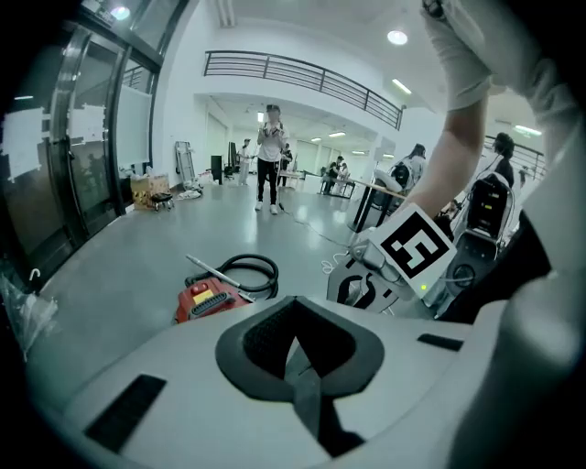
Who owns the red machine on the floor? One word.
Unknown
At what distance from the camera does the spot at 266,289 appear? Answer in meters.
around 0.89 meters
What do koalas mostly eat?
Koalas mostly eat eucalyptus leaves.
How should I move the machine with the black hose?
Lift it by its body rather than dragging it by the hose, and keep the hose from tangling.
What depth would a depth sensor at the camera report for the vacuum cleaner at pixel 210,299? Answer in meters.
around 0.32 meters
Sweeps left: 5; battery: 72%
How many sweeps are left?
There are 5 sweeps left.
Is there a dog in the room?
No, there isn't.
